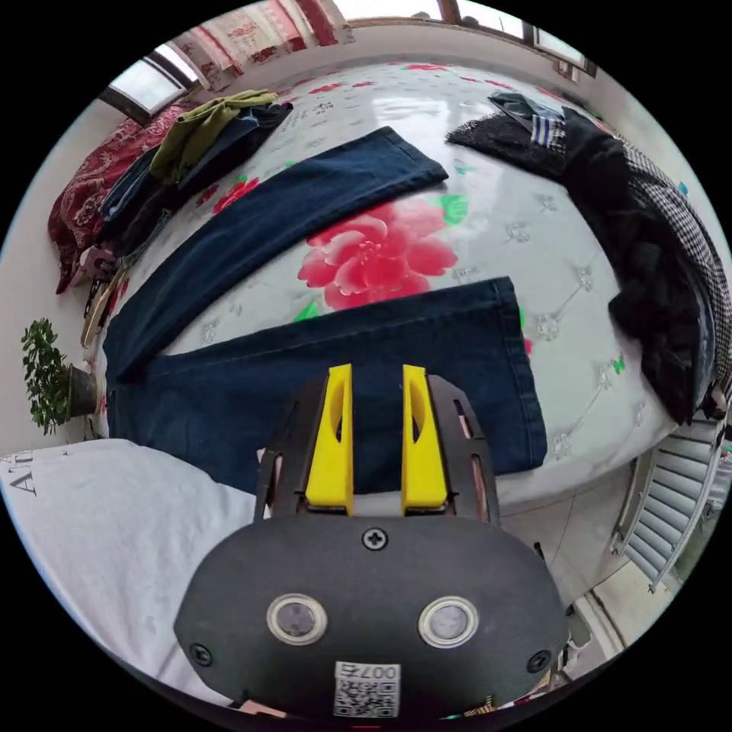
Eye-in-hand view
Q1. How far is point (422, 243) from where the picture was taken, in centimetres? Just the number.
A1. 23.3

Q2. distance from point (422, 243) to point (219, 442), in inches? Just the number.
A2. 15.1

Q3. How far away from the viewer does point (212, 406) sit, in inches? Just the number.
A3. 10.3

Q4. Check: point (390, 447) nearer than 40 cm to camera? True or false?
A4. True.

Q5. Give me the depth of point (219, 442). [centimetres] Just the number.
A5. 25.7

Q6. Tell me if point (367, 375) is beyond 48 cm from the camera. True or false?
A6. False.

